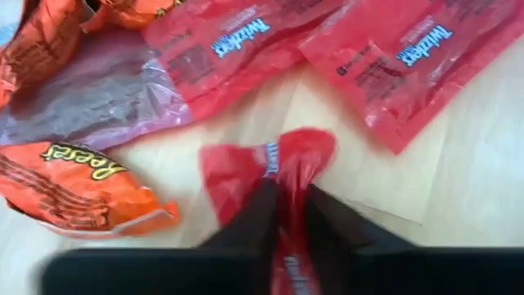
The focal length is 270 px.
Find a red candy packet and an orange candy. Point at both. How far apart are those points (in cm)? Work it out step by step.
Red candy packet: at (248, 166), depth ≈ 9.4 cm
Orange candy: at (66, 185), depth ≈ 9.1 cm
Difference in the image plane ≈ 6.3 cm
Depth difference = 9.4 - 9.1 = 0.3 cm
Distance = sqrt(difference in the image plane^2 + depth difference^2) = sqrt(6.3^2 + 0.3^2) = 6.3 cm
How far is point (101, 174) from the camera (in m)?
0.090
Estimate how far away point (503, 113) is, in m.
0.097
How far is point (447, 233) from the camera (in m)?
0.092
